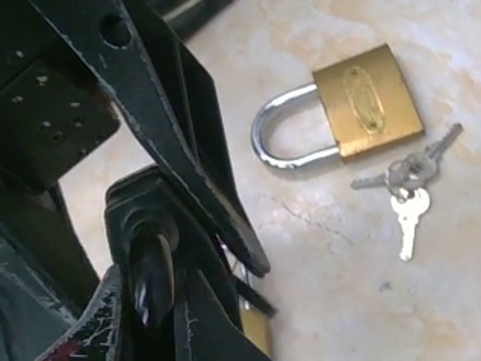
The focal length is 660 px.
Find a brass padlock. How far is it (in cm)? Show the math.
Position in the image: (359, 86)
Endpoints: (253, 146), (407, 87)
Size in the image = √((407 − 253)² + (146 − 87)²) = 165 px
Physical size ≈ 10.0 cm
Distance = focal length × physical size / size in the image = 660 × 10.0 / 165 = 40.0 cm
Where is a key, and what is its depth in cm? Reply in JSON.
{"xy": [412, 201], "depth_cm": 37.4}
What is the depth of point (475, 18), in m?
0.41
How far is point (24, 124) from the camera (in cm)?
21.0
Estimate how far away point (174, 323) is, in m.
0.11
